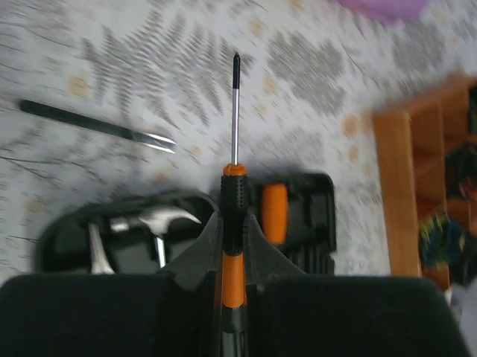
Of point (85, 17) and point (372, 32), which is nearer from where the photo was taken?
point (85, 17)

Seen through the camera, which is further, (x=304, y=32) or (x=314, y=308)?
(x=304, y=32)

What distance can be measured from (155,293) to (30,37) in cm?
24.3

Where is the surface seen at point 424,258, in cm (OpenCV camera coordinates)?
(27.9, 11.5, 43.4)

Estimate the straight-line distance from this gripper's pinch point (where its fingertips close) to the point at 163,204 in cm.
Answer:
10.2

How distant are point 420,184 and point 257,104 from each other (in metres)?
0.338

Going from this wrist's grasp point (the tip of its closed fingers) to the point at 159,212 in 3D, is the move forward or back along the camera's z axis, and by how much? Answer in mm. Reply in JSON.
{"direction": "forward", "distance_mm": 88}

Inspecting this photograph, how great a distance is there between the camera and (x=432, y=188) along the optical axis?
1.509 feet

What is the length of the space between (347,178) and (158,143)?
26.2 cm

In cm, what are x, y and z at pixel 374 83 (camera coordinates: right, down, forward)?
(18.8, -13.9, 40.0)

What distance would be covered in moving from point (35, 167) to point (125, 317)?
0.746 feet

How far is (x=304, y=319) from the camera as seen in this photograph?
31mm

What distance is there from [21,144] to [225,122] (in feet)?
0.545

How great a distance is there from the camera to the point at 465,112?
0.455 m

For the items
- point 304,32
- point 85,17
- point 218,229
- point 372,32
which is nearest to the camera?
point 218,229

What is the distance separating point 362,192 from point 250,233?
35.0cm

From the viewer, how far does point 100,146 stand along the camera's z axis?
0.231 m

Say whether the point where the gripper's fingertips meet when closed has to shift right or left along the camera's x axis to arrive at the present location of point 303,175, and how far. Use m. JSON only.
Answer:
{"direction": "right", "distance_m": 0.071}

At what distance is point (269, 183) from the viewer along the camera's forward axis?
0.964 feet

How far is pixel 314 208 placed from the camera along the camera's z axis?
33.2cm

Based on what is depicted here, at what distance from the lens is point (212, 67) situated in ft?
0.893

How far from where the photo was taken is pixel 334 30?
0.348 meters

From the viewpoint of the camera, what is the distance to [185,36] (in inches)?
10.04

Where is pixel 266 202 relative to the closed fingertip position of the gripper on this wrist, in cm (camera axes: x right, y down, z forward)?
(3.1, 0.2, 15.0)

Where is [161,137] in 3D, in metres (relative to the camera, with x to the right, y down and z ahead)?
(-0.070, -0.040, 0.255)

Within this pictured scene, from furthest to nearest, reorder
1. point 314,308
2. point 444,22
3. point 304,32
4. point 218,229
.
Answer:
point 444,22 > point 304,32 > point 218,229 > point 314,308

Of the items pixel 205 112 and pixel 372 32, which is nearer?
pixel 205 112
